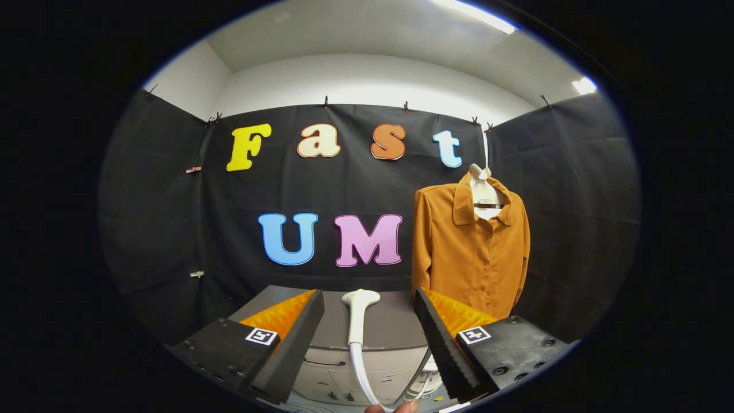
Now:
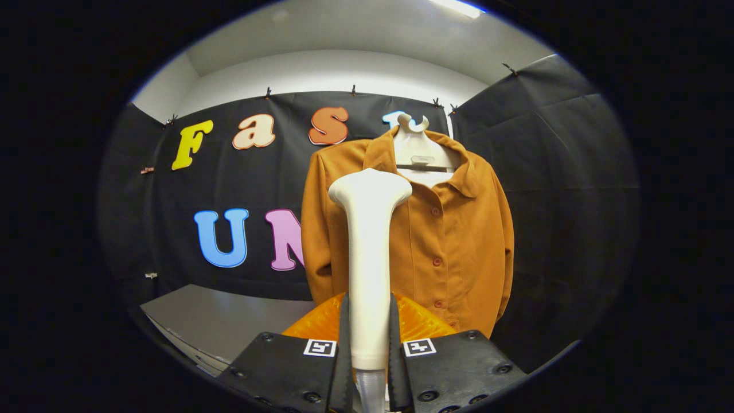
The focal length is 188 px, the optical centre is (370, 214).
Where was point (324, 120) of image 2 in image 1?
[385, 136]
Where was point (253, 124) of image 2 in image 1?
[316, 133]
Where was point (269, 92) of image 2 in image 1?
[327, 100]
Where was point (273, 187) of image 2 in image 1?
[341, 195]
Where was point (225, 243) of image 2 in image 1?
[292, 243]
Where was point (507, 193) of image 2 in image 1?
[529, 215]
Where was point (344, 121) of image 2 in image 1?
[401, 139]
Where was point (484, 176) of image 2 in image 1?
[517, 209]
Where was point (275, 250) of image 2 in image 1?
[341, 250]
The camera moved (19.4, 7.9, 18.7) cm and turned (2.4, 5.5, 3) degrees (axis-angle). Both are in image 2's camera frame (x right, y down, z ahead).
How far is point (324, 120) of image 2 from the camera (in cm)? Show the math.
Match in image 1: (385, 136)
Lens distortion: too large to triangulate
Depth by eye ≈ 85.3 cm
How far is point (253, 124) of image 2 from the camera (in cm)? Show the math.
Match in image 1: (316, 133)
Lens distortion: too large to triangulate
Depth by eye ≈ 73.2 cm
